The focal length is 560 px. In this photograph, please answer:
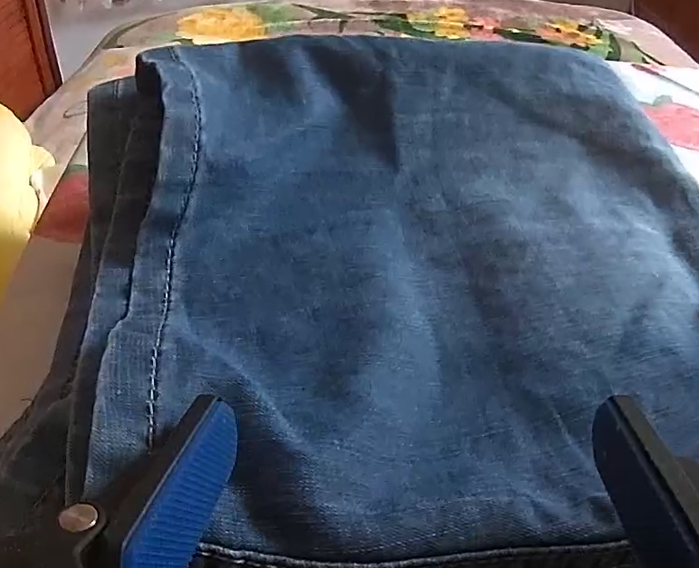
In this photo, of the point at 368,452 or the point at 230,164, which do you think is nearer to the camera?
the point at 368,452

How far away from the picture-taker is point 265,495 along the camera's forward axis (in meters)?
0.117

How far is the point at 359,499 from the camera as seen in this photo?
0.390 feet

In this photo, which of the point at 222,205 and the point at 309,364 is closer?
the point at 309,364

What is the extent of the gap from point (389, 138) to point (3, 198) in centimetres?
46.1

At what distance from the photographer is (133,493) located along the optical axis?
0.262 feet

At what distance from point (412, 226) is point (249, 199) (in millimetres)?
55

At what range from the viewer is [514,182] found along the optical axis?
0.202 m

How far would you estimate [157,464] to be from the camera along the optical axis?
0.088 meters

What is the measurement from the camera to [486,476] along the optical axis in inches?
4.97

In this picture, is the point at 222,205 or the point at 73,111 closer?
the point at 222,205

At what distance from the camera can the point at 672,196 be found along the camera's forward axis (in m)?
0.198

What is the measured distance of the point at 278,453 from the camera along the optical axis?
12.4 centimetres

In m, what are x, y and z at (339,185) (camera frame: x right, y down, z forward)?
(-0.004, -0.034, 0.194)

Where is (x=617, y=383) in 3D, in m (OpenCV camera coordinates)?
(0.075, 0.029, 0.145)

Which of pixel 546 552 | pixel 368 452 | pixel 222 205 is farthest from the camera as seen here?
pixel 222 205

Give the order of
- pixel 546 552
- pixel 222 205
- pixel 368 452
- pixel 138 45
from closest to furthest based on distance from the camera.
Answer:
pixel 546 552
pixel 368 452
pixel 222 205
pixel 138 45

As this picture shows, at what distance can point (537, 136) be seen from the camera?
0.218m

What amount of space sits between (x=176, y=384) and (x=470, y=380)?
7.7cm

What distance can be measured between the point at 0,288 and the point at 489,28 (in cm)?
116.9

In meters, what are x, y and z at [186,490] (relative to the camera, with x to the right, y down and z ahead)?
(-0.028, 0.035, 0.089)

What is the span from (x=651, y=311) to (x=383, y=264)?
0.088 m

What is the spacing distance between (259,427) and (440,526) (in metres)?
0.047
